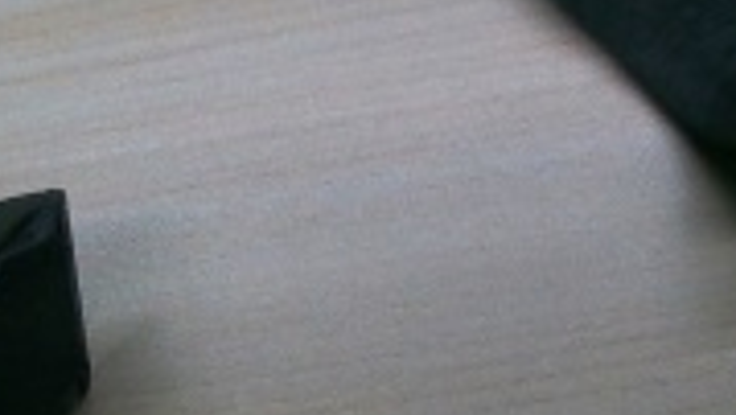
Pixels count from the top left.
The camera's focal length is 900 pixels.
Input: Where along the depth axis is pixel (372, 326), counting from the camera?
Output: 0.114 meters.
Input: How far is pixel (330, 375) to pixel (429, 129)?
Output: 0.037 meters.
Input: Could you estimate how far pixel (639, 149) is from the camera?
Output: 0.121 meters.
Input: does pixel (10, 96) exceed 0.2 meters in distance from the camera
(yes/no)
Output: No.
